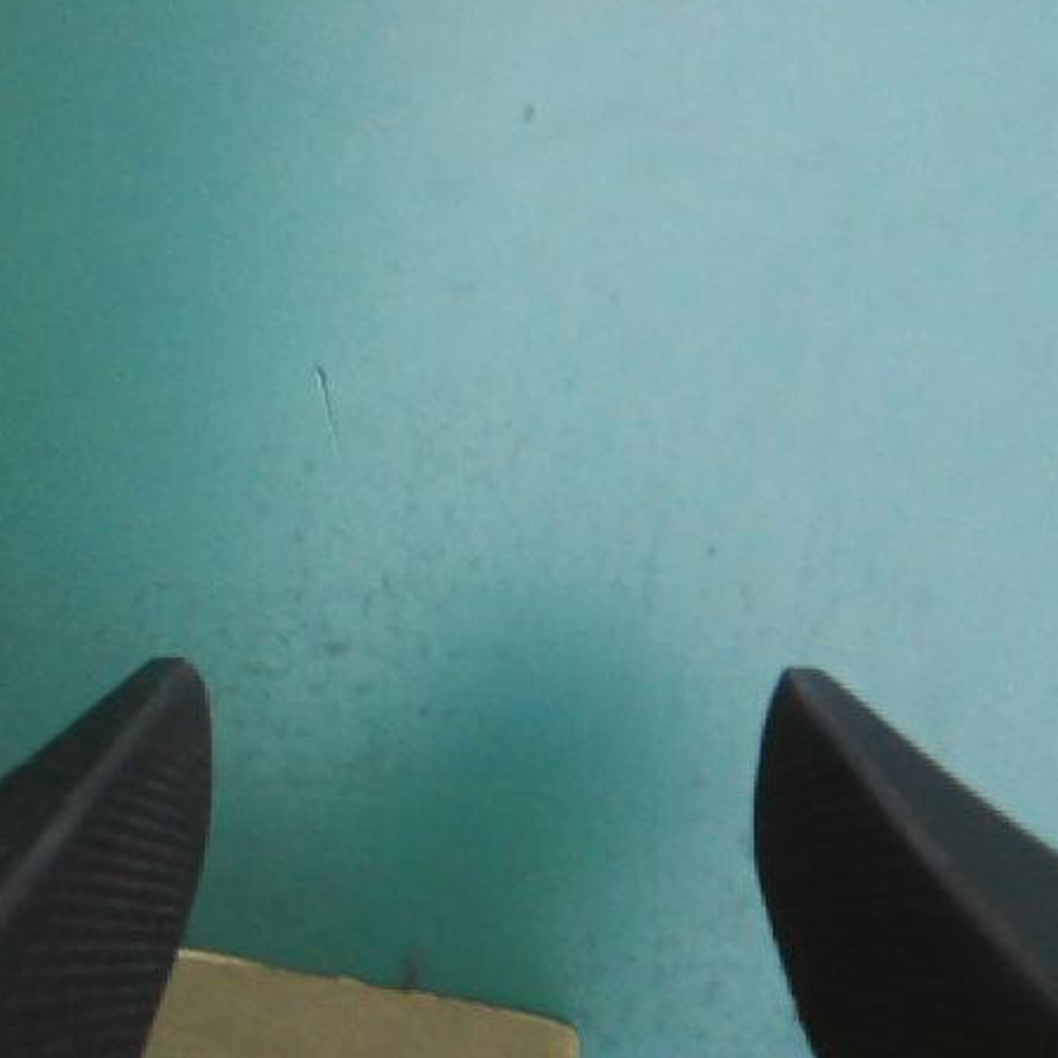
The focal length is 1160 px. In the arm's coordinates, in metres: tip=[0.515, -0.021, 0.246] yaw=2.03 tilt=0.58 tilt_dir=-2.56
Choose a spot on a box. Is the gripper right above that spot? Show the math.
Box: at (359, 1021)
Where the gripper would land: (524, 718)
Offset right in the picture ≈ -0.037 m
Offset up in the picture ≈ -0.068 m
Picture right, in the arm's axes = (cos(yaw), sin(yaw)) = (cos(2.03), sin(2.03)) = (-0.443, 0.896)
Picture up, in the arm's axes = (-sin(yaw), cos(yaw)) = (-0.896, -0.443)
Move = offset right × picture right + offset up × picture up = -0.037 × (-0.443, 0.896) + (-0.068) × (-0.896, -0.443) = (0.077, -0.003) m
New position = tip + move = (0.515, -0.021) + (0.077, -0.003) = (0.592, -0.024) m
Distance to move = √(0.077² + (-0.003)²) = 0.077 m
Lined up (within 0.02 m)? 0.077 ≥ 0.02, so no
